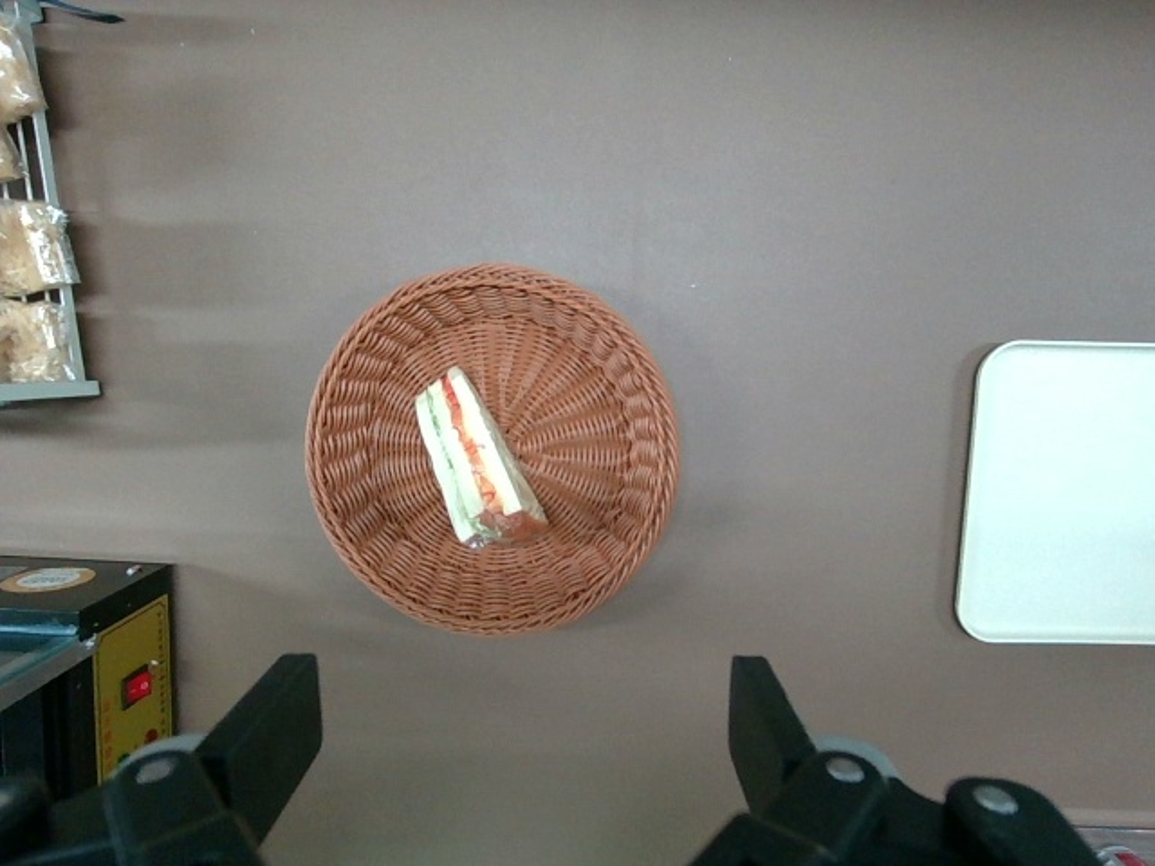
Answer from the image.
What's the actual width across the reddish-brown wicker basket @ [596, 361]?
A: 0.16 m
B: 0.94 m
C: 0.52 m
D: 0.29 m
D

What's nearer the camera in this picture, the sandwich @ [475, 459] or the cream tray @ [1065, 489]?
A: the cream tray
B: the sandwich
B

